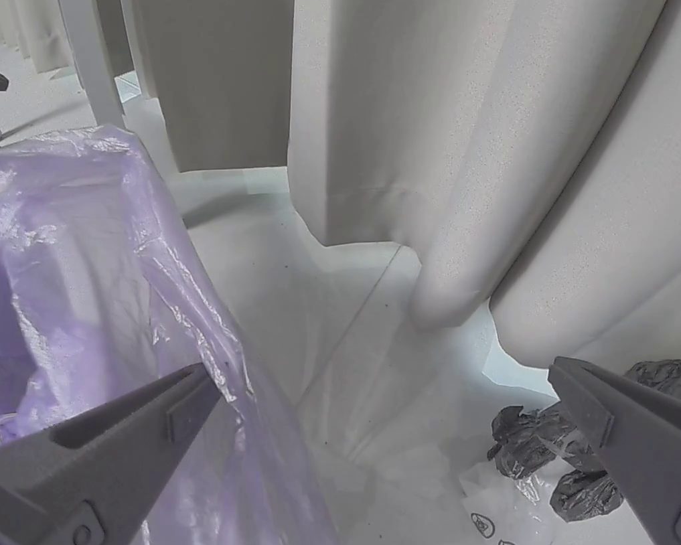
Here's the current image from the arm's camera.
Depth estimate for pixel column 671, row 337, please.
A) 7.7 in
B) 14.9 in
A) 7.7 in
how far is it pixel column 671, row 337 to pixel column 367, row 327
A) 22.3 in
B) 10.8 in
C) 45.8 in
B) 10.8 in
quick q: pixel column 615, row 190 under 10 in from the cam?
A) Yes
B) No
A) Yes
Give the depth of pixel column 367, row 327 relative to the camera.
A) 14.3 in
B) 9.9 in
A) 14.3 in
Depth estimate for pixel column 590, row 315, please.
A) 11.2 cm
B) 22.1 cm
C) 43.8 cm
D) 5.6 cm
B) 22.1 cm
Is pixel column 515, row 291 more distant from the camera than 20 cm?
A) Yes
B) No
A) Yes
